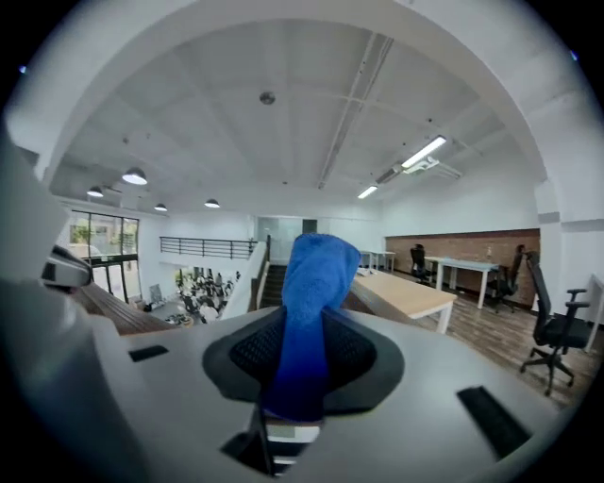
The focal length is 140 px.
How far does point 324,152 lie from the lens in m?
3.713

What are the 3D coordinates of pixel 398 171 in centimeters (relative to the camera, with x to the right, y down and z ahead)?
(226.4, -156.0, 285.5)

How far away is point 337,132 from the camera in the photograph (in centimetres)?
258.1

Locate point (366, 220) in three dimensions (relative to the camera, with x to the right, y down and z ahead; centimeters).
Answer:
(288.0, -75.0, 618.1)

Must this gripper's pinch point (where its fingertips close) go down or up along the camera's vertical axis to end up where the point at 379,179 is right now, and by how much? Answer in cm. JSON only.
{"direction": "up", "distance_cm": 164.4}

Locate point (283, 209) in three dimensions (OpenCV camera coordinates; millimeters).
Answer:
(-890, -1193, 6235)

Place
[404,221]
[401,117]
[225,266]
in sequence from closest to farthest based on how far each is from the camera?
[401,117], [404,221], [225,266]

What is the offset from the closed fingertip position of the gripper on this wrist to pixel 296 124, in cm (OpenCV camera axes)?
(-14.4, -255.3, 257.4)

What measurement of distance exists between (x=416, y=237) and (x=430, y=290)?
412.2 cm

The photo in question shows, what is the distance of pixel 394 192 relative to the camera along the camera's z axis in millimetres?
5031

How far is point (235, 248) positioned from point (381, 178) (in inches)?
248.94

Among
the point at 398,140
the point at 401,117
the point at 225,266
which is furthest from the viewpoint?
the point at 225,266

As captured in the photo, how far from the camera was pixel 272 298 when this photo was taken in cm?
469.0

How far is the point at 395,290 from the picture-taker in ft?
3.169

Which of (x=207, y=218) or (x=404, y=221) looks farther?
(x=207, y=218)

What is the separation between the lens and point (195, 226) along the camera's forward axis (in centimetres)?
620.8

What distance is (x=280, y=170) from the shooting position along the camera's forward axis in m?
4.932

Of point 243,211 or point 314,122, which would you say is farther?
point 243,211

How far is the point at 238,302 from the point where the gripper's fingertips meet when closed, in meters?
3.663

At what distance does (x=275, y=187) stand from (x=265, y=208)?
1.018m

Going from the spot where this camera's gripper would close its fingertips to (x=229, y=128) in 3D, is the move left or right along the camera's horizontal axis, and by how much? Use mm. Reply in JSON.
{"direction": "left", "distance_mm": 1767}

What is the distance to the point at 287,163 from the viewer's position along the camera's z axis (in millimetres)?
4443

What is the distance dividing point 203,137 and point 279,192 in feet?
12.207

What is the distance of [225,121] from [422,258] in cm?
565.6

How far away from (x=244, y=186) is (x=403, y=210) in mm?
6606

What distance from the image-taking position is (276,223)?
795.8cm
